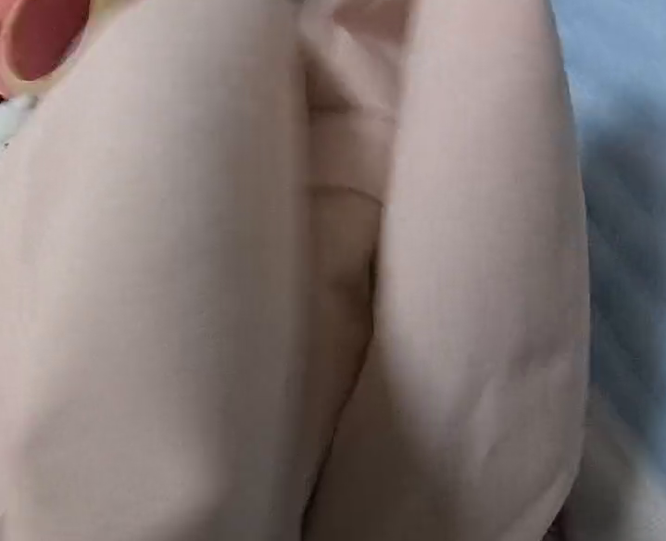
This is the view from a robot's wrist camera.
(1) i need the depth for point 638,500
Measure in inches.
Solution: 4.7 in.
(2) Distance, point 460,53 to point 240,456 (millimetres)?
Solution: 61 mm.
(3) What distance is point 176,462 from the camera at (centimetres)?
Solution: 5.9 cm.
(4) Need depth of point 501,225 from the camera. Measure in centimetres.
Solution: 7.4 cm.
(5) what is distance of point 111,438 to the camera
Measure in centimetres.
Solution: 6.0 cm.
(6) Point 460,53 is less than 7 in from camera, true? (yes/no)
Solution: Yes.
